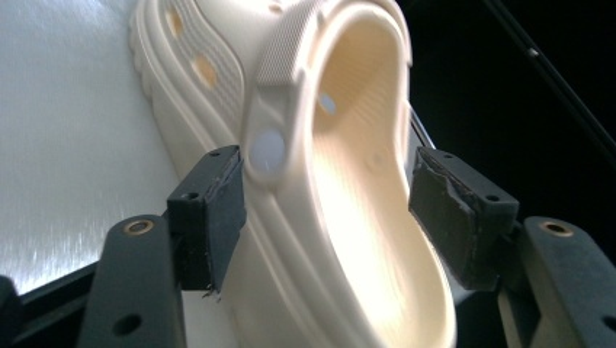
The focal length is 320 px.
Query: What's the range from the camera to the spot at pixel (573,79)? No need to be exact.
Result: 75cm.
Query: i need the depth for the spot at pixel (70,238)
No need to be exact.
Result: 18cm.
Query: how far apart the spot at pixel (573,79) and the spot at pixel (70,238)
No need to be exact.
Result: 100cm.
